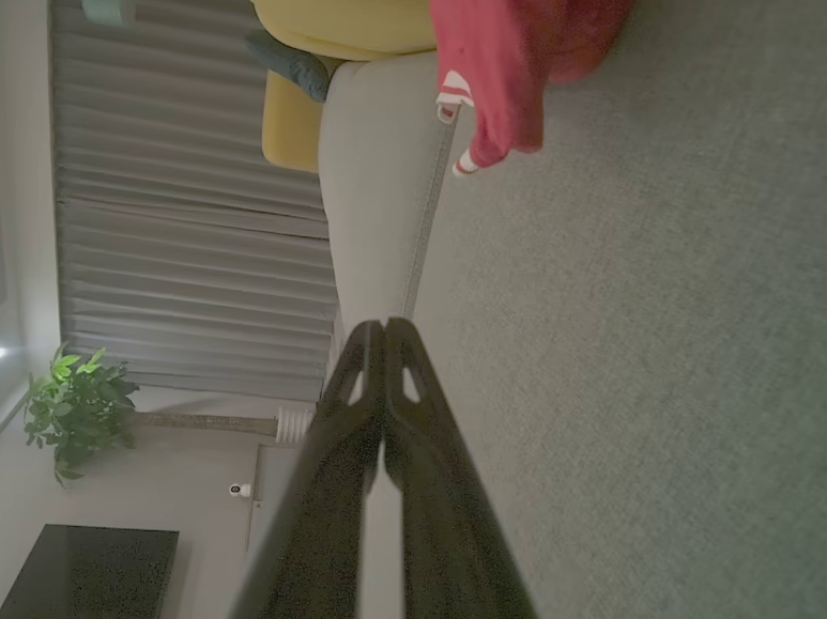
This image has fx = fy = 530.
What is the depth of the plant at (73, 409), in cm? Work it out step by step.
Real span: about 68.5 cm
Edges: (27, 438), (124, 379)
Span in the image = sqrt((124 - 27)^2 + (438 - 379)^2) = 114 px
Depth = focal length * real span / span in the image = 530 * 68.5 / 114 = 318.5 cm
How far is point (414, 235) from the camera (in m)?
0.655
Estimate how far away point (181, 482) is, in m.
3.343
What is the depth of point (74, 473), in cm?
325.2
